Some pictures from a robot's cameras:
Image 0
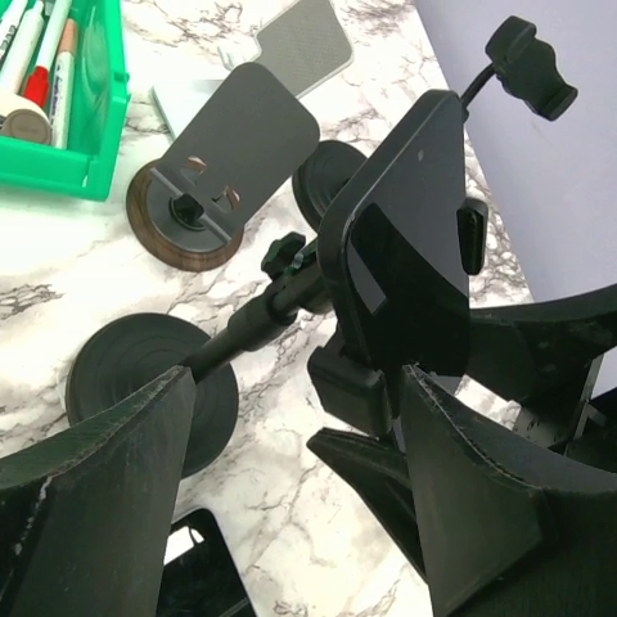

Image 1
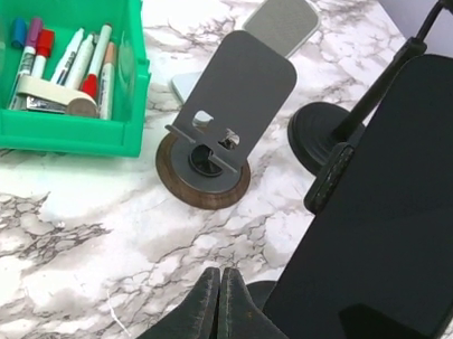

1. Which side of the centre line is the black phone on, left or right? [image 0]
Left.
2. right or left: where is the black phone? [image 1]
Right.
